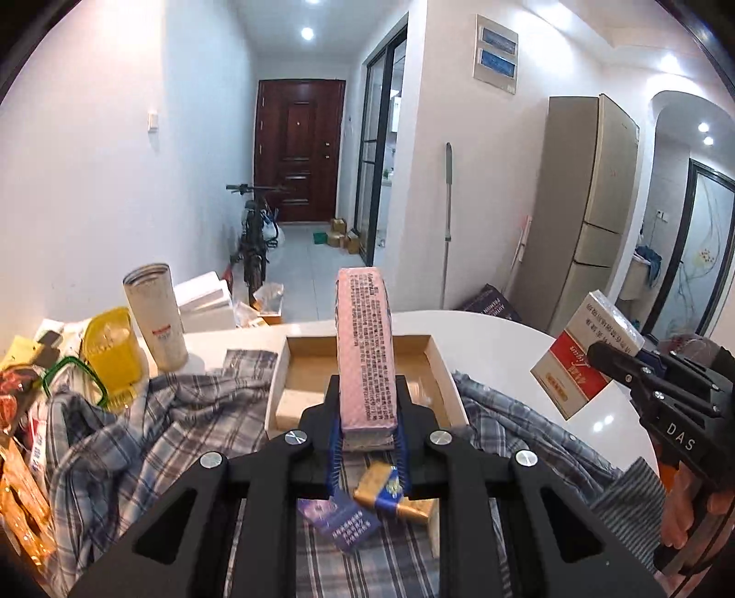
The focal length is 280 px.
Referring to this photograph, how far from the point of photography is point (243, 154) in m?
2.699

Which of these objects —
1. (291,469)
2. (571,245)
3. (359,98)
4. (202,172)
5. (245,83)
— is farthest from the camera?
(359,98)

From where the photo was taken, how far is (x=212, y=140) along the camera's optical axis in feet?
5.254

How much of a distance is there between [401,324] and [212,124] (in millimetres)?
2054

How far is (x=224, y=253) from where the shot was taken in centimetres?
226.5

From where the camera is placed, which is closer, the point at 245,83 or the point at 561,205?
the point at 561,205

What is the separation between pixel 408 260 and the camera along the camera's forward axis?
164.0 cm

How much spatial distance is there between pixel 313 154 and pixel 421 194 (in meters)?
2.806

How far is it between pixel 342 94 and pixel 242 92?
62.47 inches

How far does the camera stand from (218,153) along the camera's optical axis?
1.793 metres

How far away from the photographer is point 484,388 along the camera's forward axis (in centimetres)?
41.9

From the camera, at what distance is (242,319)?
1.580 m

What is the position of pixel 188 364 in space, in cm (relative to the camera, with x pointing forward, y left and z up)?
(41.3, 31.0, -9.2)

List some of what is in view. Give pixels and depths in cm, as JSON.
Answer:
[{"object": "pink packet", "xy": [365, 349], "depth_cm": 10.5}, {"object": "open cardboard tray", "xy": [441, 363], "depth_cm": 40.7}, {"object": "plaid shirt", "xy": [161, 437], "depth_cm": 26.3}]

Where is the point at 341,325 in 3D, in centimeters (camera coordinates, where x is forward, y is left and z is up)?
(11.0, 1.0, -0.6)

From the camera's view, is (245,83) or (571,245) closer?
(571,245)

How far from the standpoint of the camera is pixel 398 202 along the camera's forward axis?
158.1 centimetres

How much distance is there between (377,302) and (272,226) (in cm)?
300.4
